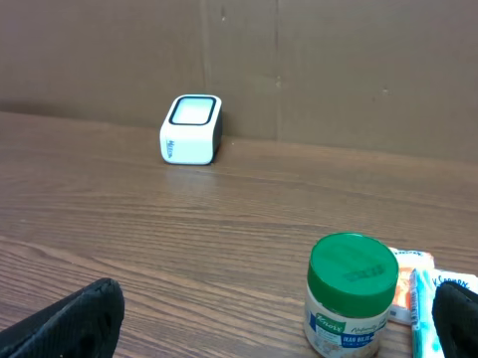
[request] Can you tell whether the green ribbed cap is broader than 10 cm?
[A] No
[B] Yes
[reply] [A]
